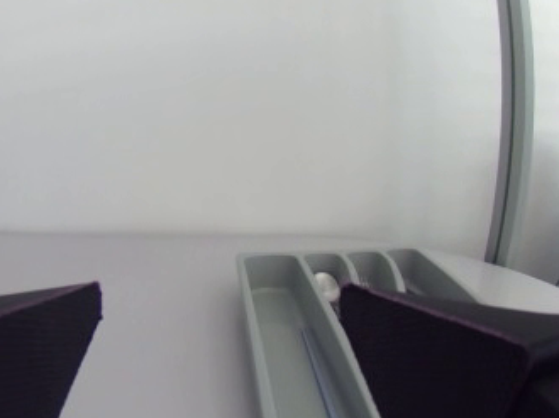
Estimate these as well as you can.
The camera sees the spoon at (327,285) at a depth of 508 millimetres.
